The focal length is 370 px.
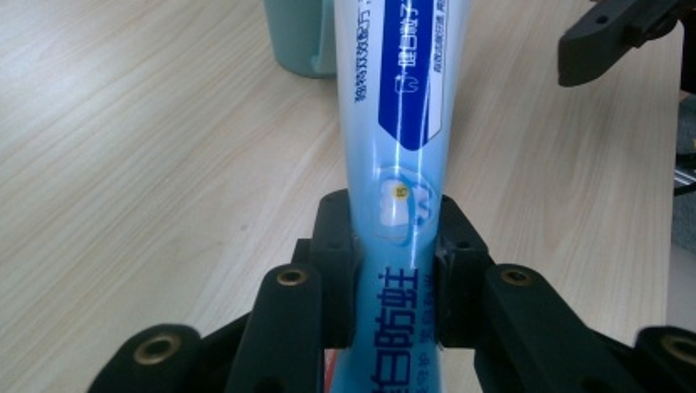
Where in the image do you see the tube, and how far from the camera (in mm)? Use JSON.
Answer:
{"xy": [397, 104], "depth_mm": 78}

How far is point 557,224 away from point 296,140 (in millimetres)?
181

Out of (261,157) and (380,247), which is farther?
(261,157)

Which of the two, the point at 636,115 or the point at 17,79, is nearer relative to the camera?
the point at 17,79

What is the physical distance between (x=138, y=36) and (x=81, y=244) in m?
0.17

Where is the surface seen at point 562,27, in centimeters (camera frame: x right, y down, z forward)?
(20.6, -16.3, 34.8)

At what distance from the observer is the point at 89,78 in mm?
248

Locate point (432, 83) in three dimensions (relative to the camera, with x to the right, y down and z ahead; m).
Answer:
(0.018, -0.024, 0.078)

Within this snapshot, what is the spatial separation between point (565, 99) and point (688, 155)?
0.91 meters

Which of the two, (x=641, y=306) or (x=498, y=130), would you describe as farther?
(x=498, y=130)

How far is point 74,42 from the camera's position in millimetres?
262

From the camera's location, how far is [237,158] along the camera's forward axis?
231mm

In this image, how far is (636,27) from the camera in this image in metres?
0.12

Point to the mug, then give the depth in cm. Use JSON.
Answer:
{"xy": [300, 37], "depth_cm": 23.7}

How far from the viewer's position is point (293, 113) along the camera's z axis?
0.25 meters

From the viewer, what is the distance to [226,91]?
257 millimetres

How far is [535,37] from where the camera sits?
335 millimetres

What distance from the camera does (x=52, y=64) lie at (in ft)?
0.82

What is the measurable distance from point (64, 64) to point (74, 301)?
0.562ft
